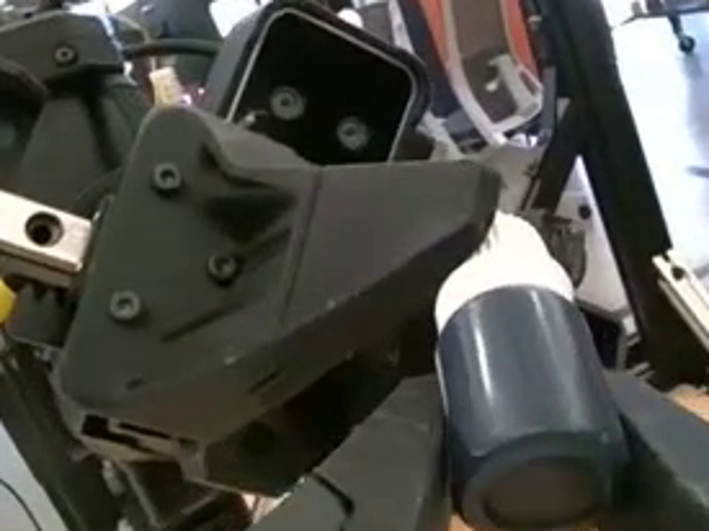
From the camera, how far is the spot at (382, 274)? about 115mm
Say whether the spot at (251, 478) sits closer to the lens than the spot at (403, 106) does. yes
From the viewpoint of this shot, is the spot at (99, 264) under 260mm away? yes
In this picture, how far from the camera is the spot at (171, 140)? about 155mm
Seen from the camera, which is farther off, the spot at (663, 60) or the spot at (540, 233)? the spot at (663, 60)
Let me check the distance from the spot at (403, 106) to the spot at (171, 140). about 77mm
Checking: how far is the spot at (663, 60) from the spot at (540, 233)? about 5411mm
